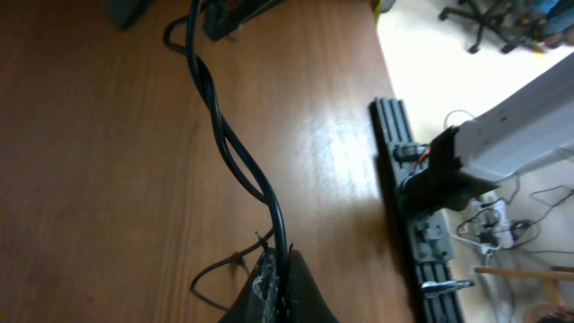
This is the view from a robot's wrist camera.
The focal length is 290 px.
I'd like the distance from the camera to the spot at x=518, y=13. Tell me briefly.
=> Estimated at 2401 mm.
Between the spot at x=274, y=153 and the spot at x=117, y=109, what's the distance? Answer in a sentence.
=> I'd say 253 mm.
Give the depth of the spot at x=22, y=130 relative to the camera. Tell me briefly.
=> 402 mm or so.
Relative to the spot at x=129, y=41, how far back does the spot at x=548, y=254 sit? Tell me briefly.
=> By about 1044 mm.
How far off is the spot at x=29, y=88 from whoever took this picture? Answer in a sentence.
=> That's 429 mm.
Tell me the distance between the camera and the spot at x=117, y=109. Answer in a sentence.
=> I'd say 446 mm.
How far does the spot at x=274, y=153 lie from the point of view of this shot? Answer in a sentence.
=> The spot at x=274, y=153 sits about 476 mm away.
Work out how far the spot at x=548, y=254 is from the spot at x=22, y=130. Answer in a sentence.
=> They're about 2175 mm apart.
